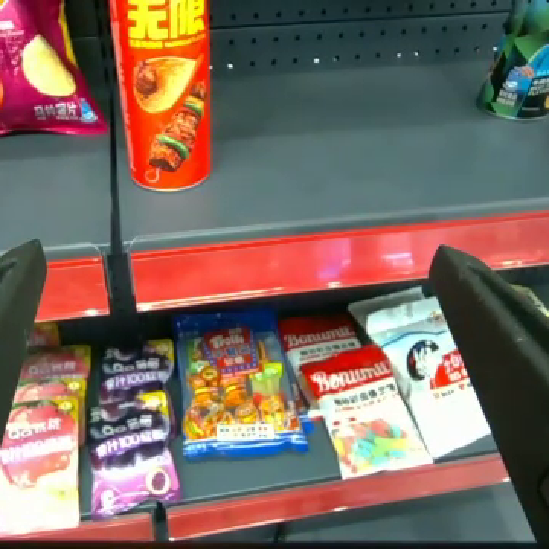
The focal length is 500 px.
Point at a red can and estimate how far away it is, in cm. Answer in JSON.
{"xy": [162, 35], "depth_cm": 31.2}
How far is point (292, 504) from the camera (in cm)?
64.9
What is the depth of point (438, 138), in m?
0.451
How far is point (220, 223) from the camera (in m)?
0.343
